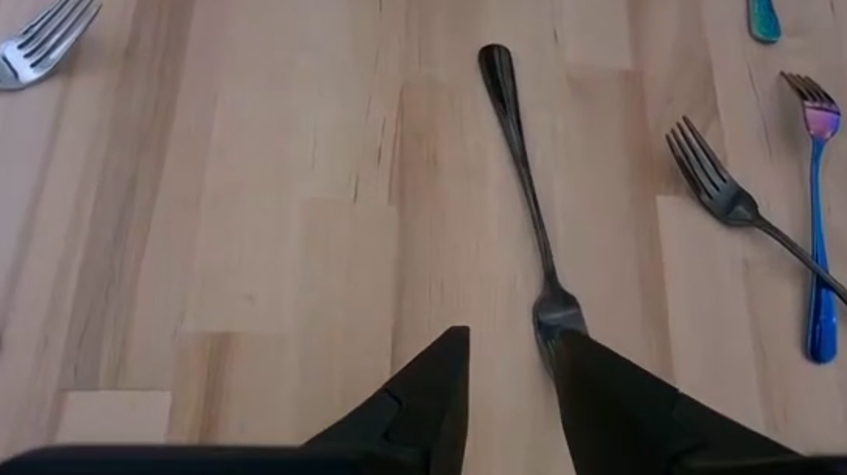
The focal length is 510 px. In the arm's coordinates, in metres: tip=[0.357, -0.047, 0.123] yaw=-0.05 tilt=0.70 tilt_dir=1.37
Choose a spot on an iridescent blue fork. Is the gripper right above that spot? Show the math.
Iridescent blue fork: at (822, 115)
Where the gripper would land: (462, 405)
Offset right in the image: about 0.203 m
Offset up in the image: about 0.159 m
Image right, in the arm's axes = (cos(yaw), sin(yaw)) = (cos(-0.05), sin(-0.05)) = (0.999, -0.050)
Image up, in the arm's axes = (-sin(yaw), cos(yaw)) = (0.050, 0.999)
Move = offset right * image right + offset up * image up = 0.203 * (0.999, -0.050) + 0.159 * (0.050, 0.999) = (0.211, 0.149) m
Goal = tip + move = (0.357, -0.047) + (0.211, 0.149) = (0.568, 0.102) m
Distance to move = sqrt(0.211^2 + 0.149^2) = 0.258 m
Lined up (within 0.02 m)? 0.258 >= 0.02, so no
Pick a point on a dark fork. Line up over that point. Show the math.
Dark fork: at (729, 202)
Where the gripper would land: (462, 405)
Offset right in the image: about 0.144 m
Offset up in the image: about 0.106 m
Image right, in the arm's axes = (cos(yaw), sin(yaw)) = (cos(-0.05), sin(-0.05)) = (0.999, -0.050)
Image up, in the arm's axes = (-sin(yaw), cos(yaw)) = (0.050, 0.999)
Move = offset right * image right + offset up * image up = 0.144 * (0.999, -0.050) + 0.106 * (0.050, 0.999) = (0.149, 0.099) m
Goal = tip + move = (0.357, -0.047) + (0.149, 0.099) = (0.506, 0.052) m
Distance to move = sqrt(0.149^2 + 0.099^2) = 0.179 m
Lined up already (within 0.02 m)? 0.179 >= 0.02, so no
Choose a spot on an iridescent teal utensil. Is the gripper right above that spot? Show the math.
Iridescent teal utensil: at (763, 22)
Where the gripper would land: (462, 405)
Offset right in the image: about 0.188 m
Offset up in the image: about 0.234 m
Image right, in the arm's axes = (cos(yaw), sin(yaw)) = (cos(-0.05), sin(-0.05)) = (0.999, -0.050)
Image up, in the arm's axes = (-sin(yaw), cos(yaw)) = (0.050, 0.999)
Move = offset right * image right + offset up * image up = 0.188 * (0.999, -0.050) + 0.234 * (0.050, 0.999) = (0.200, 0.224) m
Goal = tip + move = (0.357, -0.047) + (0.200, 0.224) = (0.557, 0.177) m
Distance to move = sqrt(0.200^2 + 0.224^2) = 0.300 m
Lined up (within 0.02 m)? 0.300 >= 0.02, so no
